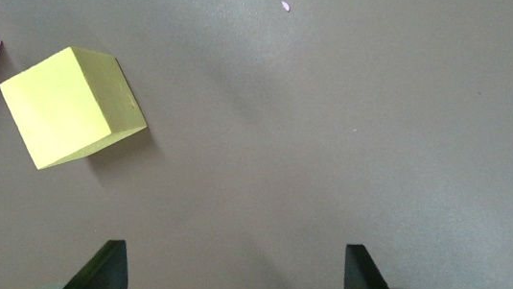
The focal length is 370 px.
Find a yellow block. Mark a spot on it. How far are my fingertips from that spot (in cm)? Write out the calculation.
Where the fingertips would meet: pixel (236, 262), depth ≈ 16.4 cm
Yellow block: pixel (69, 106), depth ≈ 24.2 cm
Ahead = object depth − fingertip depth = 24.2 − 16.4 = 7.8 cm
Right of the fingertips ≈ -11.4 cm
Down from the fingertips ≈ -7.3 cm
Total distance = √(ahead² + right² + down²) = √(7.8² + (-11.4)² + (-7.3)²) = 15.6 cm
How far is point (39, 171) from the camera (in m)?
0.31
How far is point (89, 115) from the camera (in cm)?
24.1
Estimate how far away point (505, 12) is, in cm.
26.5
